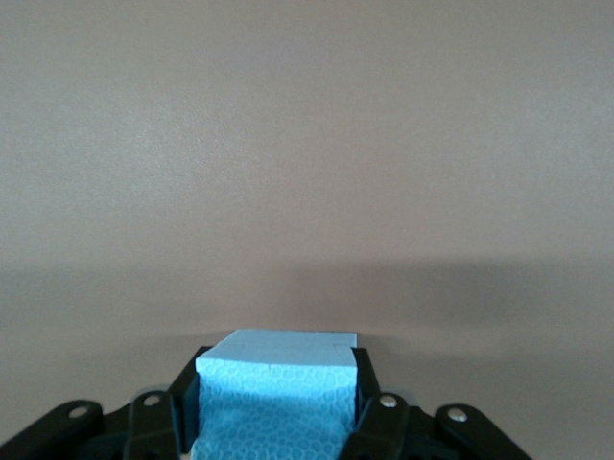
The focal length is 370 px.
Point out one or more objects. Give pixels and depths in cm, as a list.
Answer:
- blue block [276, 393]: 13.0 cm

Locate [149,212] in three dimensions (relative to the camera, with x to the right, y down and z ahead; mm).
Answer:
(-79, -10, 183)

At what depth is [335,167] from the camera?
0.180 m

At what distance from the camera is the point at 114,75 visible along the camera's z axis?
18.1 centimetres

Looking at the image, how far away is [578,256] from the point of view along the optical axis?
0.584 feet

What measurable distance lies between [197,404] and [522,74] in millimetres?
202

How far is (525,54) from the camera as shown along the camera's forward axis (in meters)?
0.175

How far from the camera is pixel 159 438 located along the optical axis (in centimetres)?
9.3

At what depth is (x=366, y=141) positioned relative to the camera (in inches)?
7.04

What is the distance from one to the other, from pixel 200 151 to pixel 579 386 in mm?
219

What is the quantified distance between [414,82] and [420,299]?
0.105 metres

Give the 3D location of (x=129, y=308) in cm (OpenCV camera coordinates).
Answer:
(-9.1, 3.9, 18.6)

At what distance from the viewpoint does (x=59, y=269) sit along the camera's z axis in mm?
186

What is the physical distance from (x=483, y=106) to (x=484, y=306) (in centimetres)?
9.6

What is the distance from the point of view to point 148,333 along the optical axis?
0.609 ft
